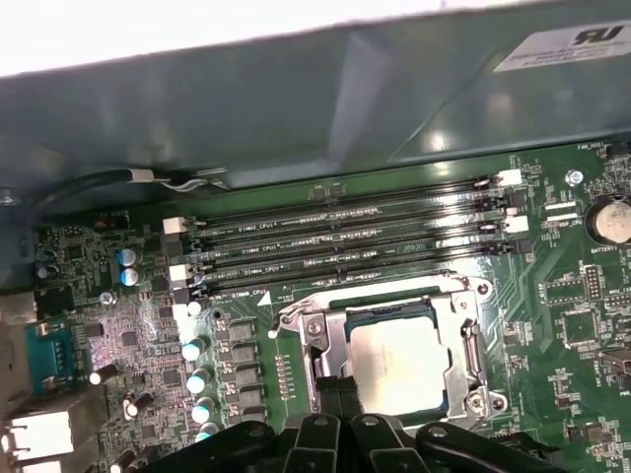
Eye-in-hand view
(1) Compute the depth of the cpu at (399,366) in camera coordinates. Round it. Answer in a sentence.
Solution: In this image, the depth of the cpu at (399,366) is roughly 7 inches.
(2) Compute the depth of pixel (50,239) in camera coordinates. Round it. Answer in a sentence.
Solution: In this image, the depth of pixel (50,239) is roughly 7 inches.
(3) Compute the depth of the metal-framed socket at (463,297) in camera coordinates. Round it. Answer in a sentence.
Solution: In this image, the depth of the metal-framed socket at (463,297) is roughly 7 inches.
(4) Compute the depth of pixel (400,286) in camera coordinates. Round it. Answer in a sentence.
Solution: In this image, the depth of pixel (400,286) is roughly 7 inches.
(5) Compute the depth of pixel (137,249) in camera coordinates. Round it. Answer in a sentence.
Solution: In this image, the depth of pixel (137,249) is roughly 7 inches.
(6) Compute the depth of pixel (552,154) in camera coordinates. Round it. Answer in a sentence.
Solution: In this image, the depth of pixel (552,154) is roughly 7 inches.
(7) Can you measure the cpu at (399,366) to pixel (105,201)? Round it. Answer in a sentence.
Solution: distance from the cpu at (399,366) to pixel (105,201) is roughly 6 inches
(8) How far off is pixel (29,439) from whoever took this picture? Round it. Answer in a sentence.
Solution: The camera's distance to pixel (29,439) comes out to 6 inches.
